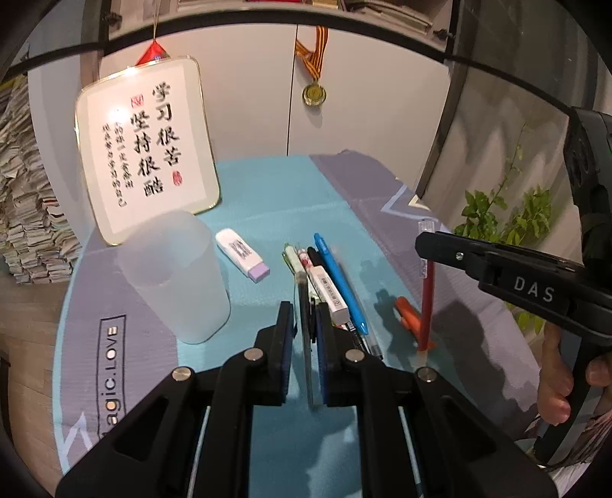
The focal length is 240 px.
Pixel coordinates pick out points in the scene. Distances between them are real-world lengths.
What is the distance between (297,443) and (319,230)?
0.245 meters

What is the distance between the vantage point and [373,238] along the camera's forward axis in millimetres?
306

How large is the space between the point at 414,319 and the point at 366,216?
0.175m

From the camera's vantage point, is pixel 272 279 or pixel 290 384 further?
pixel 272 279

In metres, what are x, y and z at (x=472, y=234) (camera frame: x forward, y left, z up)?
(0.446, -0.383, 0.036)

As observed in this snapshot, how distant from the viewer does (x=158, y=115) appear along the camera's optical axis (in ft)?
0.751

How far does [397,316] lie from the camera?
0.744 ft

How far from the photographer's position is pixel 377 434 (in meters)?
0.044

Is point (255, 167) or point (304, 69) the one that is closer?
point (255, 167)

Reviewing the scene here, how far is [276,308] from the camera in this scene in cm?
22.3

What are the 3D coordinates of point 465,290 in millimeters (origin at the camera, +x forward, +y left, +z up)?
(256, -209, -53)

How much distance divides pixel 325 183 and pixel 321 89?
12.46 inches

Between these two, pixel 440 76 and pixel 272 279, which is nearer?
pixel 272 279

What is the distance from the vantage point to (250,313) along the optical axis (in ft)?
0.711

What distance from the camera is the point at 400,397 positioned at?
0.206 ft

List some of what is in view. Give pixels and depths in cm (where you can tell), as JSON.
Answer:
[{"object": "dark metal pen", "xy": [305, 302]}, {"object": "medal", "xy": [314, 94], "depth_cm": 51.0}, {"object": "framed calligraphy board", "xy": [147, 145], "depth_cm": 23.5}, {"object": "orange pen", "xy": [407, 315], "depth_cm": 21.5}, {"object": "white eraser", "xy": [328, 293], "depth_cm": 21.8}, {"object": "frosted plastic cup", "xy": [176, 272]}]

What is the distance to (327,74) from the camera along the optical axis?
0.488 metres

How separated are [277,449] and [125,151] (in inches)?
14.45
